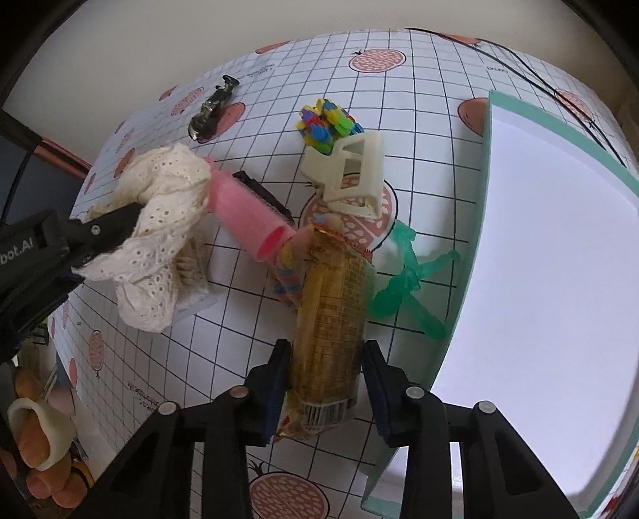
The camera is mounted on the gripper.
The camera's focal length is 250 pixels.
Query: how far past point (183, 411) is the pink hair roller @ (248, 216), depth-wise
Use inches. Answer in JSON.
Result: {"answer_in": 1.8}
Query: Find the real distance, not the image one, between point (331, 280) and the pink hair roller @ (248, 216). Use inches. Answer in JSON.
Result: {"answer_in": 2.0}
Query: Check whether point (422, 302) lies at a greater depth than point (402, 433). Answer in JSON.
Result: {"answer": true}
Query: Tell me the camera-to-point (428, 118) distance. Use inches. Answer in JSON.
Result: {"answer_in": 6.1}
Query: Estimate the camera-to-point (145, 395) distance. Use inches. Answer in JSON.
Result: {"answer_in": 7.2}
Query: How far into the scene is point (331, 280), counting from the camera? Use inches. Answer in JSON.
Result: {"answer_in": 3.9}
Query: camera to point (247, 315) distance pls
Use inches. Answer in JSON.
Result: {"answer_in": 6.5}
